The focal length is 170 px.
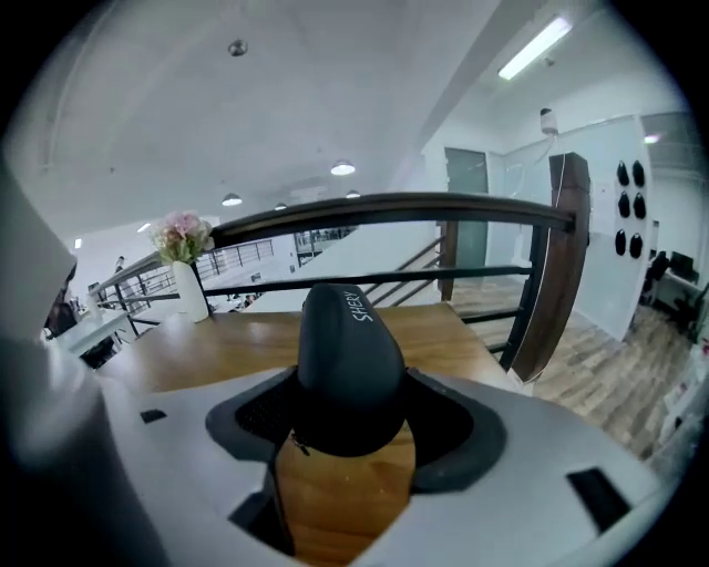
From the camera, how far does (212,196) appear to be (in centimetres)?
387.7

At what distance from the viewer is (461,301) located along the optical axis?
75.16 inches

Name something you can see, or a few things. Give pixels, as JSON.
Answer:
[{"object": "case", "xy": [343, 354]}]

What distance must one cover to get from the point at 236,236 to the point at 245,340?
336mm

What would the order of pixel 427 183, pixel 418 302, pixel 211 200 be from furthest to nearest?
pixel 211 200 > pixel 427 183 > pixel 418 302

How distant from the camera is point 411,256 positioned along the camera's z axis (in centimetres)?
183.3

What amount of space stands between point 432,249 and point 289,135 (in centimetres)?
387.3

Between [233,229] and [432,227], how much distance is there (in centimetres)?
190.5

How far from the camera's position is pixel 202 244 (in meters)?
0.409

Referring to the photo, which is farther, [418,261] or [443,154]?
[443,154]

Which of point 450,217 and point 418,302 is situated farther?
point 418,302

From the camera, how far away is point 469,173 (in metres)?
2.226

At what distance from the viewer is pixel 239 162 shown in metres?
3.159

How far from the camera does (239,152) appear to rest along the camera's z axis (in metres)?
2.805

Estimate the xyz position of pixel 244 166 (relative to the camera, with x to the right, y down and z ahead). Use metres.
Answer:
(-2.902, -3.194, 3.403)

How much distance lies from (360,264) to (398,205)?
1517 millimetres

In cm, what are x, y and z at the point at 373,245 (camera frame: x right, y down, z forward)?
(23.4, -47.6, 188.0)

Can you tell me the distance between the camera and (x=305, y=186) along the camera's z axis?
5119mm
